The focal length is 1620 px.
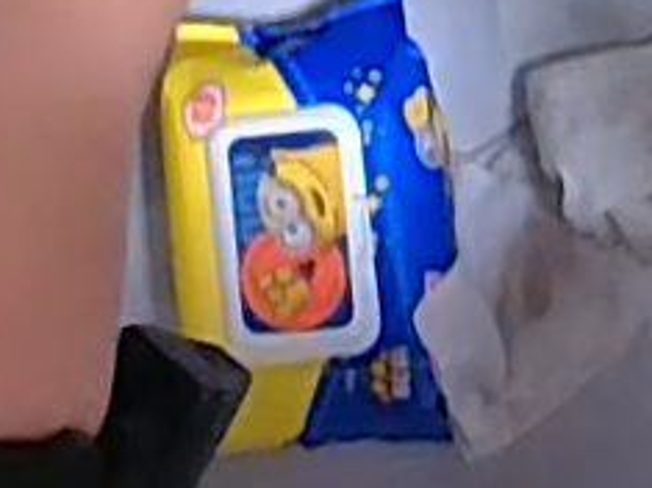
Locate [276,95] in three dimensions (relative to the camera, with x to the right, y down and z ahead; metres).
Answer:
(-0.023, -0.067, 0.737)

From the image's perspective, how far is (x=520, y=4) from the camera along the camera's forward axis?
0.793 m

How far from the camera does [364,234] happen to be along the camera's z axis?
28.79 inches

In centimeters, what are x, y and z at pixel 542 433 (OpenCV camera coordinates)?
(10.8, 9.5, 81.1)

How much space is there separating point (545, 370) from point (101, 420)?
1.451 feet

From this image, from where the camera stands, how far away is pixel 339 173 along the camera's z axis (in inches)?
28.75

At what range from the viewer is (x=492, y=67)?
801 millimetres

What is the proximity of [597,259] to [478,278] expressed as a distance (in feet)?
0.204

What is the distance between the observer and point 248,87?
73.9 cm

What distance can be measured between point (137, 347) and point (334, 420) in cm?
36.3

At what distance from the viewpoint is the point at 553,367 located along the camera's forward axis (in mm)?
784

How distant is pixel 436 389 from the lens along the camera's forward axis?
73.8 centimetres

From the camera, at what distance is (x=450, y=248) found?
2.531 ft

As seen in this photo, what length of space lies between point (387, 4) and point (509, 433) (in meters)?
0.214

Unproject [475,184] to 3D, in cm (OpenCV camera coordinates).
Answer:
(7.3, -2.9, 78.6)

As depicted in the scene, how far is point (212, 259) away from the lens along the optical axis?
74.4 centimetres

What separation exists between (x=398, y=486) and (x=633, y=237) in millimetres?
178

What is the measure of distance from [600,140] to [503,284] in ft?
0.278
